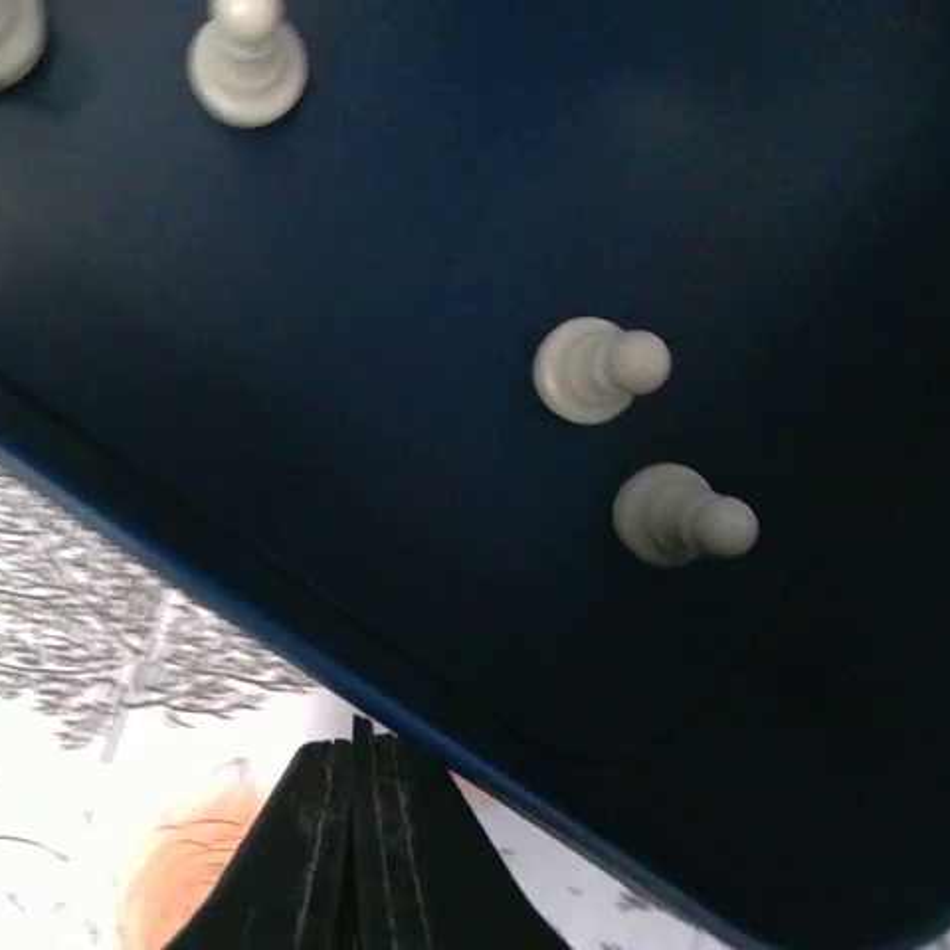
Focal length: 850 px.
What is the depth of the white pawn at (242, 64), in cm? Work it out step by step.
Real size ≈ 1.7 cm
Edge pixels: (189, 64), (305, 64)
Apparent size = 305 - 189 = 116 px
Depth = focal length * real size / apparent size = 850 * 1.7 / 116 = 12.5 cm
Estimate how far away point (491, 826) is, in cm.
13.7
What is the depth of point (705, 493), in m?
0.133
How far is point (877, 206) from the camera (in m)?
0.144
